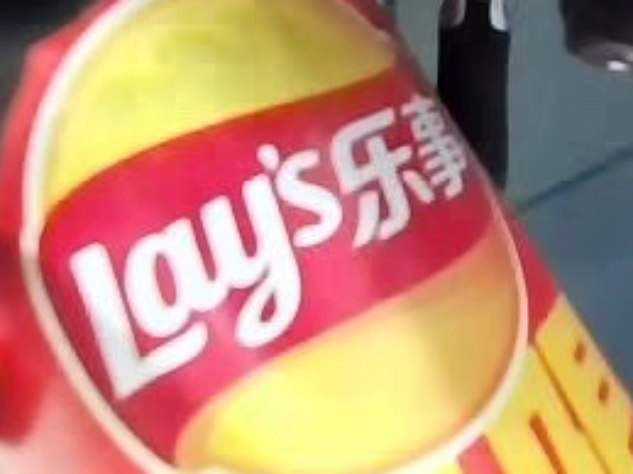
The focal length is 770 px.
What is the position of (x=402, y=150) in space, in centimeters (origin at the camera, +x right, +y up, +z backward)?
(1.0, 1.0, -8.6)

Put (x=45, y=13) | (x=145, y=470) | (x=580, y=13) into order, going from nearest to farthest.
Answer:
(x=45, y=13) < (x=145, y=470) < (x=580, y=13)

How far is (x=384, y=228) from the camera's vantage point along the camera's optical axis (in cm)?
8.3

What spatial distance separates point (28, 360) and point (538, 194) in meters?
0.329

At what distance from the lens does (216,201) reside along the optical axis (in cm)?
7.9

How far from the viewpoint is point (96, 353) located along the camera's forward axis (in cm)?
8.1

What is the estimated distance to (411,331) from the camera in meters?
0.081

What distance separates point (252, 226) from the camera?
0.080 meters

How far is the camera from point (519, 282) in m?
0.089

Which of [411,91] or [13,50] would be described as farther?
[411,91]

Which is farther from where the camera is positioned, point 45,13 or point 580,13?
point 580,13

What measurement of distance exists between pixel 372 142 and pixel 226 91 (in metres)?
0.017

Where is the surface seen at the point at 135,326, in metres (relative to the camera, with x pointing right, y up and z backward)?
(-0.017, -0.008, -0.080)

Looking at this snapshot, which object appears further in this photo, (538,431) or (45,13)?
(538,431)

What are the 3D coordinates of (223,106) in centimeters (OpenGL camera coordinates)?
(-0.9, 1.4, -8.0)

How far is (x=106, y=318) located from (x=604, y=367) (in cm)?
5.8

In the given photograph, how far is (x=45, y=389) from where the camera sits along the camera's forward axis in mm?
84

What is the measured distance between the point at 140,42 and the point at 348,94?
2.2 cm

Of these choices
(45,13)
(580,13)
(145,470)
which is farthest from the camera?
(580,13)

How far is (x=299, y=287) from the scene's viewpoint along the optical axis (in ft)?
0.263

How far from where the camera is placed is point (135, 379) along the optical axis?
0.264 ft
